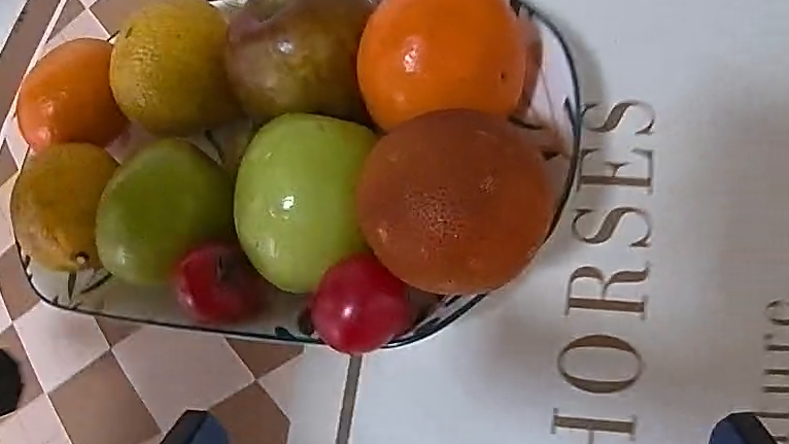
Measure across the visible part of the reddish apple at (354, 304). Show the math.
Real size ≈ 2.7 cm
Edge pixels: (325, 274), (390, 340)
Size in pixels = √((390 − 325)² + (340 − 274)²) = 93 px
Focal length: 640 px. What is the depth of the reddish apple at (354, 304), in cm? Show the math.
Depth = focal length × real size / size in pixels = 640 × 2.7 / 93 = 18.6 cm
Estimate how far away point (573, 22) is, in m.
0.255
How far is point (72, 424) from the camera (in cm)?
24.4
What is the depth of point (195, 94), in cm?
23.2
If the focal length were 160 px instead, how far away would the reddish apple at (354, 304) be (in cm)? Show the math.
Depth = focal length × real size / size in pixels = 160 × 2.7 / 93 = 4.6 cm
